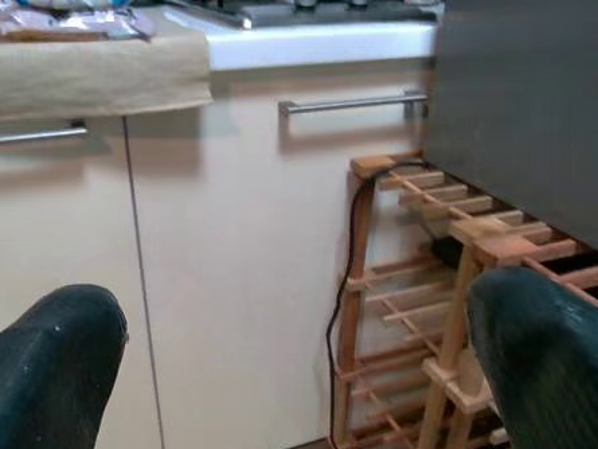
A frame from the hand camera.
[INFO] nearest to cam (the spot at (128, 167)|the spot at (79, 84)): spot at (79, 84)
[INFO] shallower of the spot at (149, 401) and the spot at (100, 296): spot at (100, 296)
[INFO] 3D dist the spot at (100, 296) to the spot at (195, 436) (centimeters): 82.3
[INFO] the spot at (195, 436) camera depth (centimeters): 83.7
